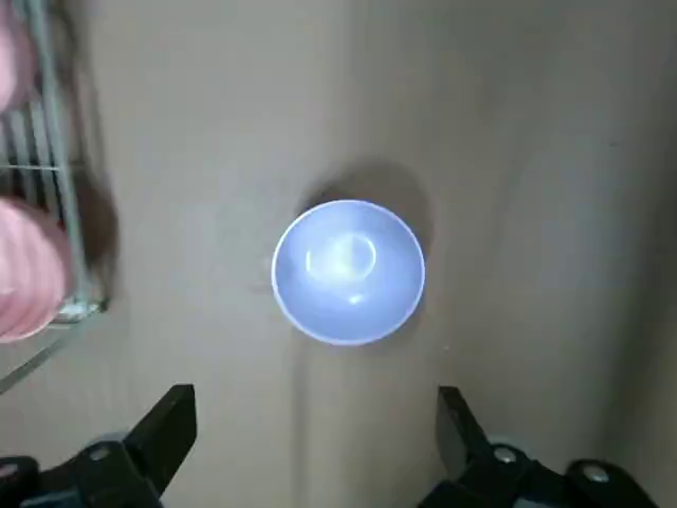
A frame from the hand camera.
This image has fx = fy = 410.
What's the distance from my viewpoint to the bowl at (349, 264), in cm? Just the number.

40.6

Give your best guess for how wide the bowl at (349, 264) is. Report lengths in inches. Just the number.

5.3

